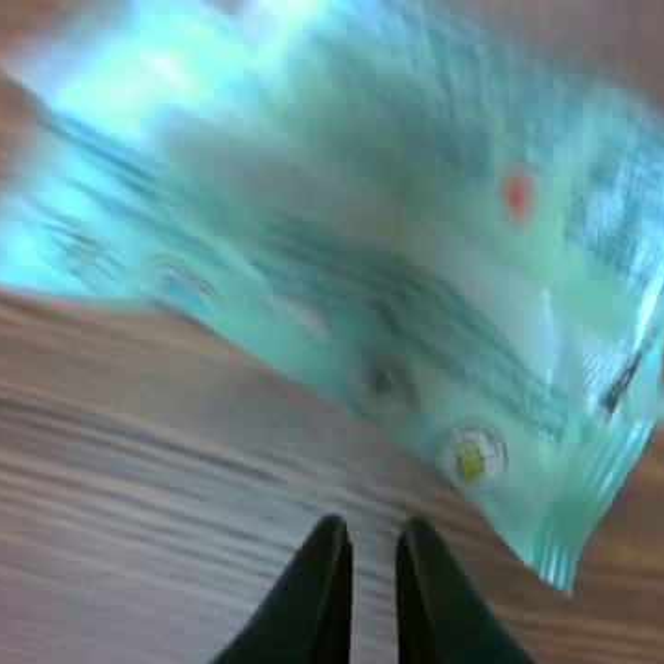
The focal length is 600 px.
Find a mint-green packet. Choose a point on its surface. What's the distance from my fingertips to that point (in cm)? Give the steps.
Where the fingertips would meet: pixel (369, 549), depth ≈ 9.5 cm
Mint-green packet: pixel (452, 266), depth ≈ 12.4 cm
Ahead = object depth - fingertip depth = 12.4 - 9.5 = 2.9 cm
Right of the fingertips ≈ 1.7 cm
Down from the fingertips ≈ -4.8 cm
Total distance = √(ahead² + right² + down²) = √(2.9² + 1.7² + (-4.8)²) = 5.9 cm
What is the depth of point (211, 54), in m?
0.116
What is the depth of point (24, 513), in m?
0.140
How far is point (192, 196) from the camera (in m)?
0.121
